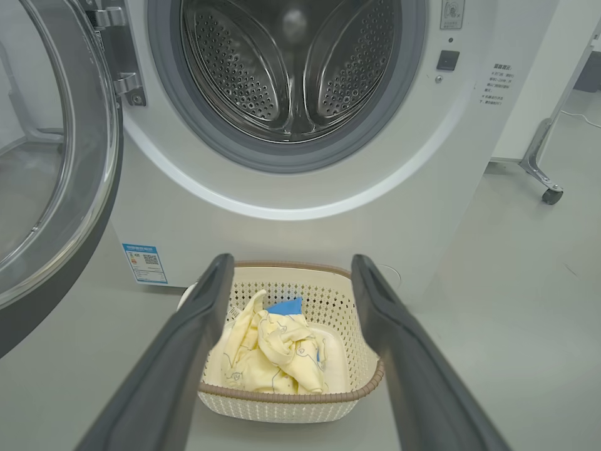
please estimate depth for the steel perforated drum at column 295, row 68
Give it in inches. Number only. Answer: 15.7
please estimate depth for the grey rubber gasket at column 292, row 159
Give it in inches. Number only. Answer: 17.8
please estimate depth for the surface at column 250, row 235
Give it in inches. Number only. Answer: 20.5
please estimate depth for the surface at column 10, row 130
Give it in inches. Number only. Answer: 10.4
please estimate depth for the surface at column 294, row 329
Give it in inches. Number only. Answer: 18.6
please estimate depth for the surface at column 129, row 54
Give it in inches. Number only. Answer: 13.8
